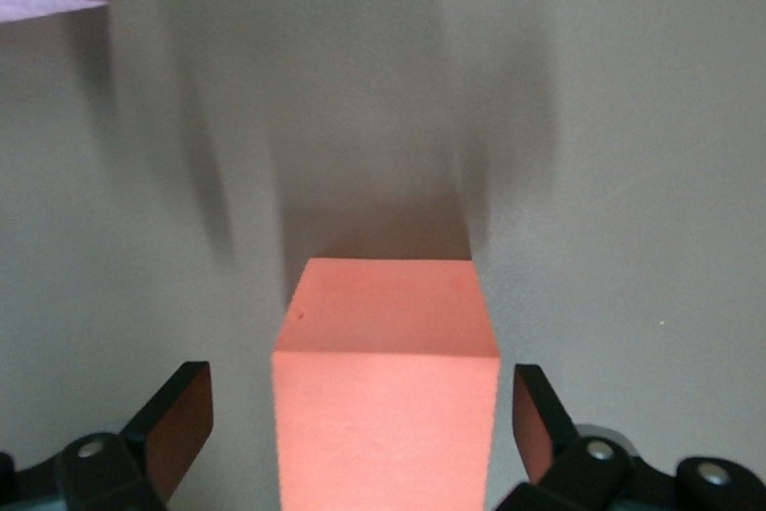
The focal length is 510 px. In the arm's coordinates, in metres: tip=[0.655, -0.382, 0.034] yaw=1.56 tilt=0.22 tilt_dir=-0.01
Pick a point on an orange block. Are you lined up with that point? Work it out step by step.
Orange block: pixel (385, 355)
Spot straight below the gripper: (362, 392)
Error right in the picture: about 0.009 m
Error up in the picture: about 0.028 m
Picture right, in the arm's axes = (cos(yaw), sin(yaw)) = (cos(1.56), sin(1.56)) = (0.011, 1.000)
Picture up, in the arm's axes = (-sin(yaw), cos(yaw)) = (-1.000, 0.011)
Move = error right * picture right + error up * picture up = 0.009 * (0.011, 1.000) + 0.028 * (-1.000, 0.011) = (-0.028, 0.009) m
New position = tip + move = (0.655, -0.382) + (-0.028, 0.009) = (0.627, -0.373) m
Length of the move = sqrt((-0.028)^2 + 0.009^2) = 0.029 m
Lined up (within 0.02 m)? 0.029 >= 0.02, so no
